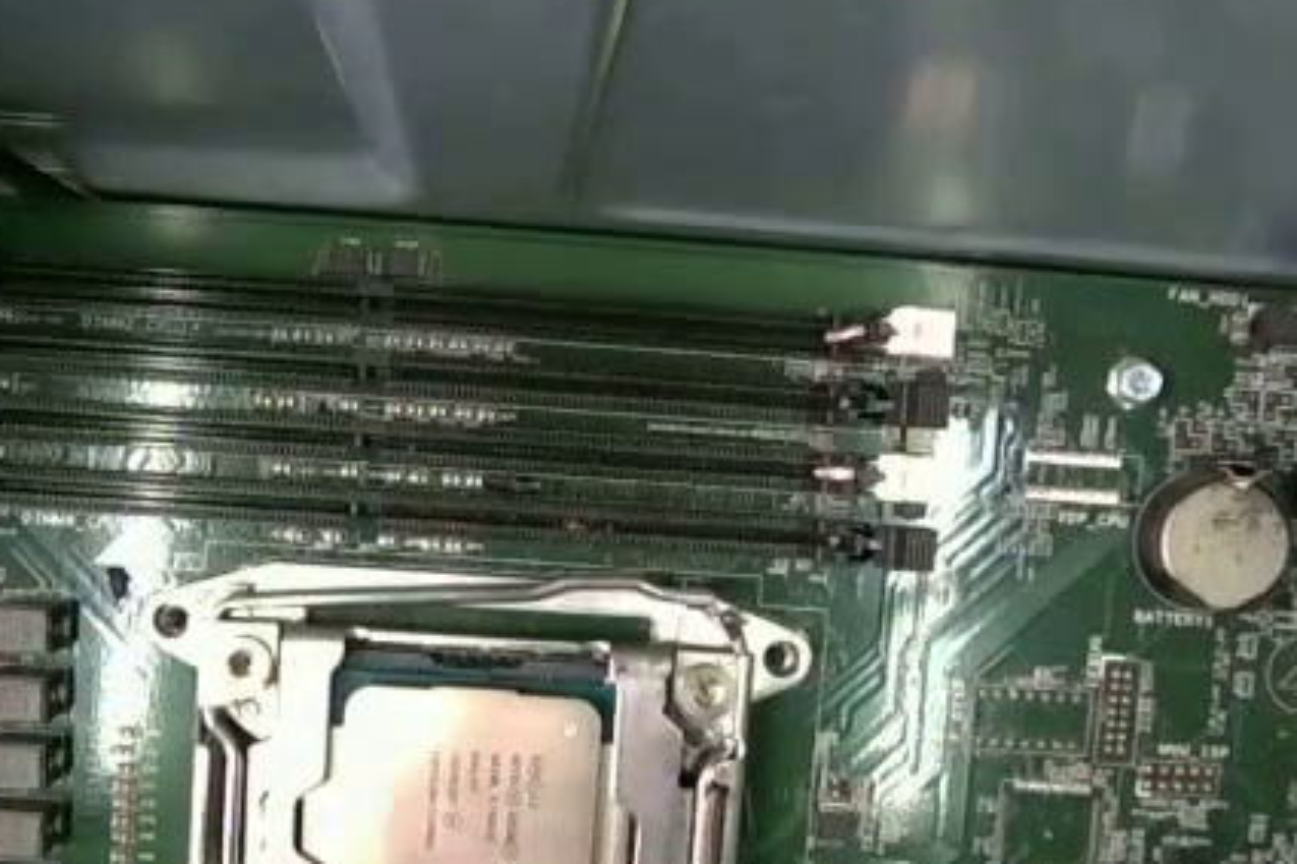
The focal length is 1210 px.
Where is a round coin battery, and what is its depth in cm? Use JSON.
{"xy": [1213, 535], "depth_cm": 18.3}
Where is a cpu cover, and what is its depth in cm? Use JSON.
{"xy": [251, 810], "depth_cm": 18.1}
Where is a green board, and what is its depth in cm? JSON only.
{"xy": [1029, 798], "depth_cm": 19.1}
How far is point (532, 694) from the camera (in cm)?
18.1
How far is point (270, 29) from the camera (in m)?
0.117
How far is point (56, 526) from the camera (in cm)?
18.4
